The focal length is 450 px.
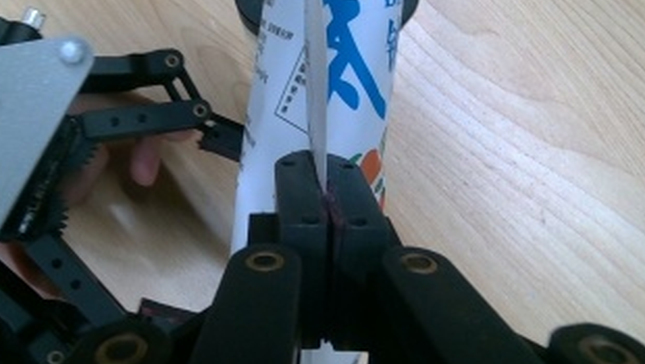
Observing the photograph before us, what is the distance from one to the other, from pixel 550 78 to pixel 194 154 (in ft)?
0.675

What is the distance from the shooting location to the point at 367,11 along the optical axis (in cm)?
11.6

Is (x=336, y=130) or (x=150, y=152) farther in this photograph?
(x=150, y=152)

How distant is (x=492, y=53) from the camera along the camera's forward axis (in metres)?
0.265

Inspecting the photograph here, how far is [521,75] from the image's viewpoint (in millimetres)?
266

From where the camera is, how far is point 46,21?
24.6 cm

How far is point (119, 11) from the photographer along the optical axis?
0.249 m

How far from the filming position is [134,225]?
0.250 metres

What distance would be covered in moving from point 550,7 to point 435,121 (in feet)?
0.302

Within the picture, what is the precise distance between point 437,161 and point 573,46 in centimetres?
10.0

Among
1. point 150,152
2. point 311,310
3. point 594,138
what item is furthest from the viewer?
point 594,138

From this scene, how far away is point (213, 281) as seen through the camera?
253 millimetres

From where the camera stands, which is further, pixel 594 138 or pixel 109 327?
pixel 594 138

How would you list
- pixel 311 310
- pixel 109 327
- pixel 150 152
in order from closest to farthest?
pixel 109 327
pixel 311 310
pixel 150 152

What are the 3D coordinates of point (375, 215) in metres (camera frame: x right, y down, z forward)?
(0.010, 0.006, 0.085)

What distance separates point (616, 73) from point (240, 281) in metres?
0.280

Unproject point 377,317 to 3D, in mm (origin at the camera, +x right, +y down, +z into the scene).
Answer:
(9, 22, 77)

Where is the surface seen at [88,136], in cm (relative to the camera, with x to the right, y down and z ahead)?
(-8.4, -1.6, 15.3)

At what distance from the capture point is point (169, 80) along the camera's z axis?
0.625 ft

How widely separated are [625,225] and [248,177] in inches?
8.93

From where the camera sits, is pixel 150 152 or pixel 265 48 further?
pixel 150 152

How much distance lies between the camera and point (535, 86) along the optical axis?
0.267 metres
